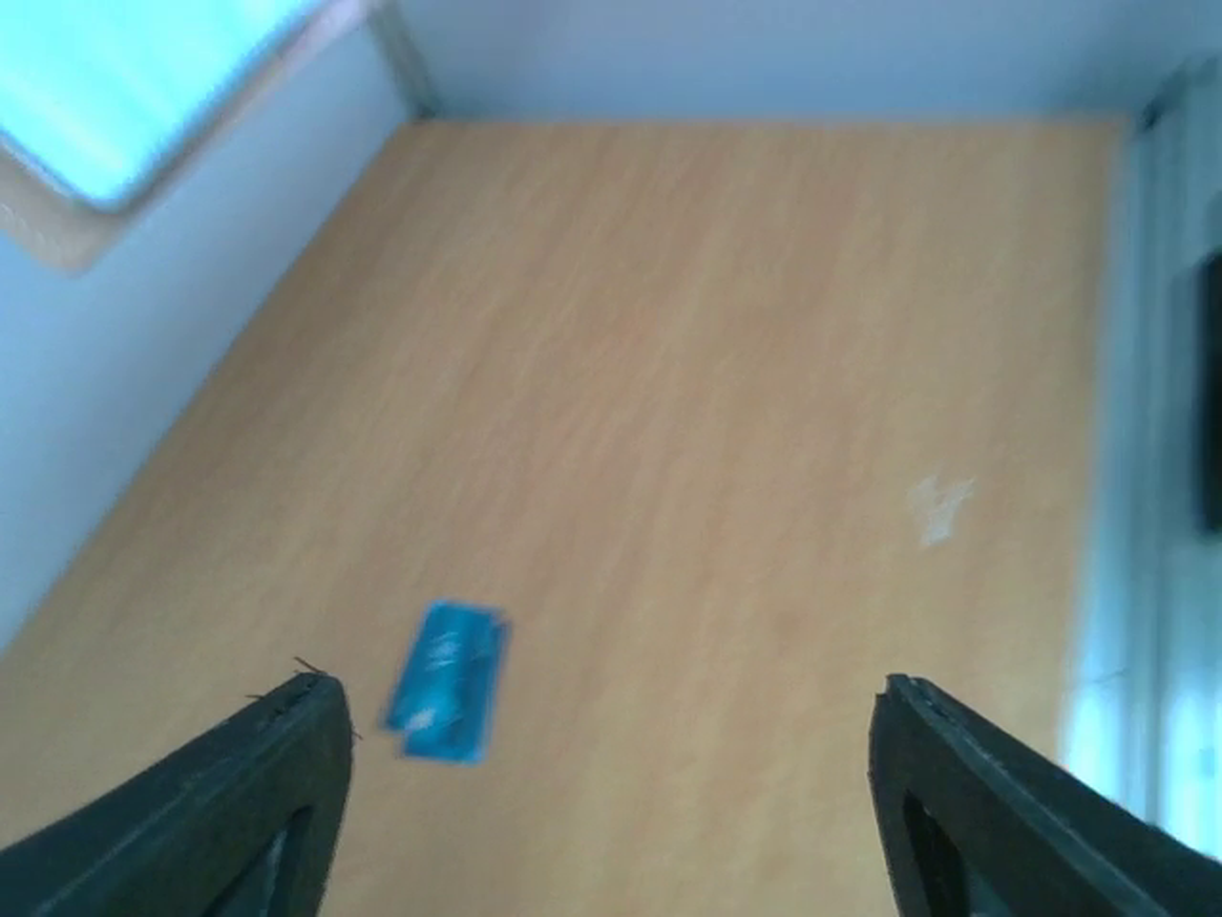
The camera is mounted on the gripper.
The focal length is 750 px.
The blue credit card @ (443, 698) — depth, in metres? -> About 0.441 metres.
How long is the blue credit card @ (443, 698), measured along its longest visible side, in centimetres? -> About 9.1 centimetres.
